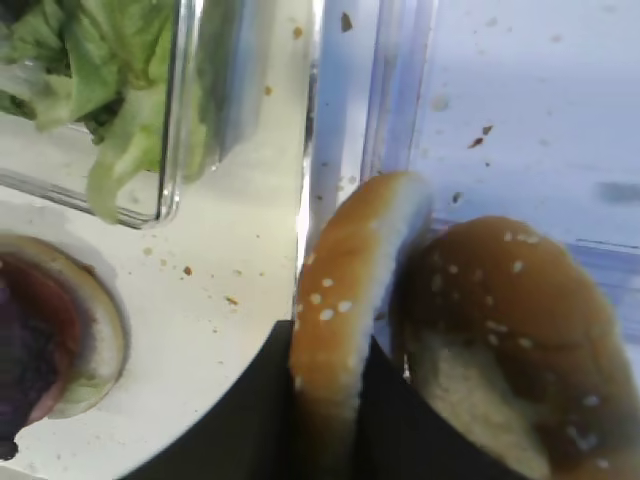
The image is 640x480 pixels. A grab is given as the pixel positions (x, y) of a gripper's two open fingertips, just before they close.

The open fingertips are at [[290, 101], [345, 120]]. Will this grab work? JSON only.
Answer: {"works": true}

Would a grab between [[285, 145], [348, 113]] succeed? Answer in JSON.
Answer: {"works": false, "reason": "blocked"}

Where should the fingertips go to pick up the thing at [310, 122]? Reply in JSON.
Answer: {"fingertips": [[279, 124], [350, 139]]}

